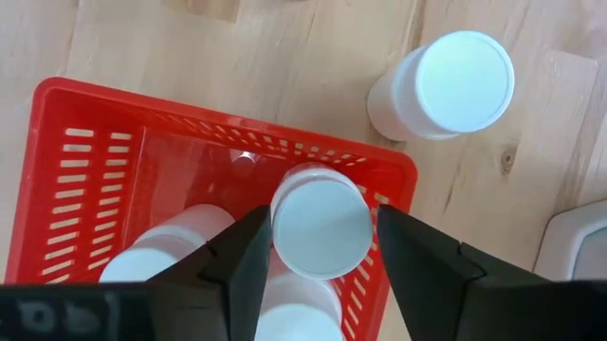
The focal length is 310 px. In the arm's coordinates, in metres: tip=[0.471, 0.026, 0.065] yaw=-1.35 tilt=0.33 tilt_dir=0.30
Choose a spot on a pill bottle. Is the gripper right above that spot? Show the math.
Pill bottle: at (321, 227)
Where the gripper would land: (331, 222)
Offset right in the image ~ -0.003 m
Offset up in the image ~ -0.001 m
Image right, in the arm's axes = (cos(yaw), sin(yaw)) = (cos(-1.35), sin(-1.35)) = (0.219, -0.976)
Image up, in the arm's axes = (-sin(yaw), cos(yaw)) = (0.976, 0.219)
Move = offset right * image right + offset up * image up = -0.003 * (0.219, -0.976) + (-0.001) * (0.976, 0.219) = (-0.002, 0.003) m
New position = tip + move = (0.471, 0.026) + (-0.002, 0.003) = (0.469, 0.029) m
Distance to move = sqrt((-0.002)**2 + 0.003**2) = 0.004 m
Lined up (within 0.02 m)? 0.004 < 0.02, so yes
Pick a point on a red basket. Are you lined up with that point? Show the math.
Red basket: at (86, 152)
Where the gripper would land: (331, 222)
Offset right in the image ~ -0.112 m
Offset up in the image ~ 0.025 m
Image right, in the arm's axes = (cos(yaw), sin(yaw)) = (cos(-1.35), sin(-1.35)) = (0.219, -0.976)
Image up, in the arm's axes = (-sin(yaw), cos(yaw)) = (0.976, 0.219)
Move = offset right * image right + offset up * image up = -0.112 * (0.219, -0.976) + 0.025 * (0.976, 0.219) = (0.000, 0.115) m
New position = tip + move = (0.471, 0.026) + (0.000, 0.115) = (0.471, 0.141) m
Distance to move = sqrt(0.000**2 + 0.115**2) = 0.115 m
Lined up (within 0.02 m)? 0.115 >= 0.02, so no
